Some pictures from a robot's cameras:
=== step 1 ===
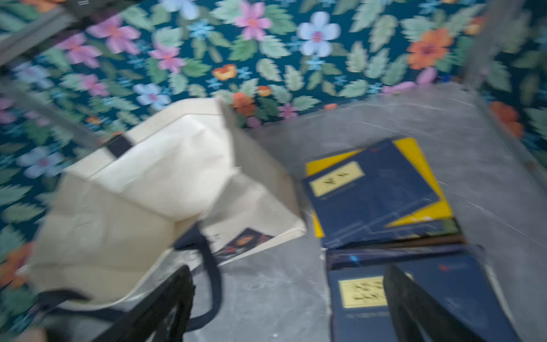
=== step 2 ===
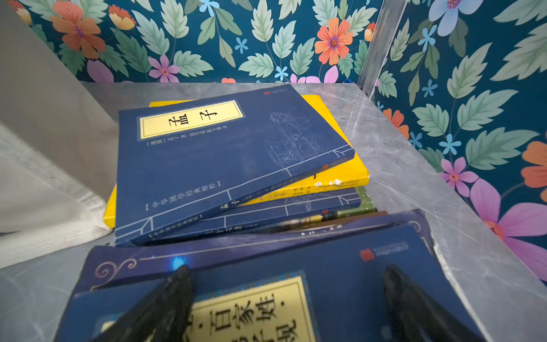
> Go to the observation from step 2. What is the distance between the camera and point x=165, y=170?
About 15.0 cm
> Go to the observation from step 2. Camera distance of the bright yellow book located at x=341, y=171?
About 17.2 cm
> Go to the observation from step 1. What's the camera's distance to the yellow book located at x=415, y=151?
About 34.2 cm
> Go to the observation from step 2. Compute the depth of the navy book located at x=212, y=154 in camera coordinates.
About 16.5 cm
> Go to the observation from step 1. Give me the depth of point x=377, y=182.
About 33.6 cm
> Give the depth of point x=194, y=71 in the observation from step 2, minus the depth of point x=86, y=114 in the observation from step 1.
-22.4 cm
